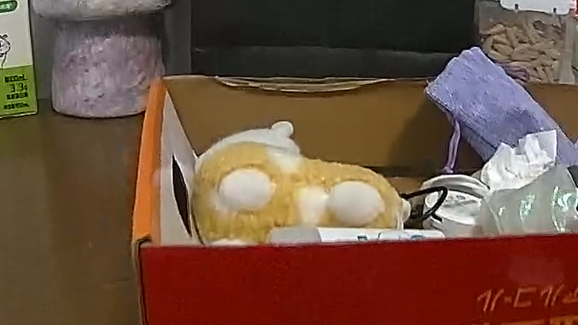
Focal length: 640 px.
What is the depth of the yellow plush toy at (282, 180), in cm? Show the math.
Actual size ≈ 8.8 cm
Opposite edges: (190, 191), (374, 171)
Size in the image = sqrt((374 - 190)^2 + (191 - 171)^2) = 185 px
Distance from the camera = focal length * actual size / size in the image = 640 * 8.8 / 185 = 30.4 cm
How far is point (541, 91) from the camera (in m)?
0.42
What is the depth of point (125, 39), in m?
0.55
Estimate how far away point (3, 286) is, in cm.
31.7
